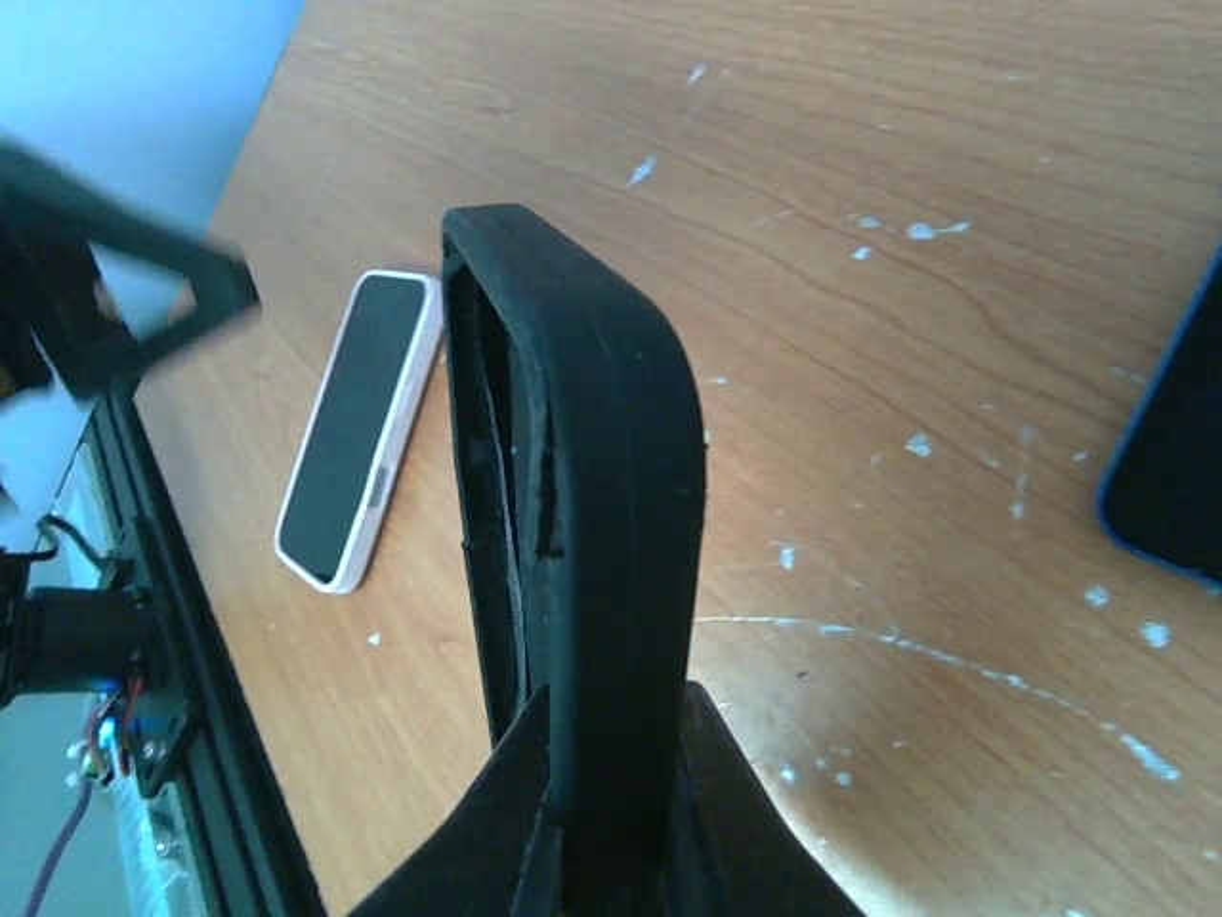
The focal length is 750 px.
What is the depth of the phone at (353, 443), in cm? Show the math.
Physical size ≈ 15.1 cm
Opposite edges: (309, 582), (409, 273)
Apparent size = √((409 − 309)² + (582 − 273)²) = 325 px
Distance = focal length × physical size / apparent size = 750 × 15.1 / 325 = 34.8 cm
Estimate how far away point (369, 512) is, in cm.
33.1
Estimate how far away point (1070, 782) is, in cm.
15.6
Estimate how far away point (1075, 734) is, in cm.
15.7
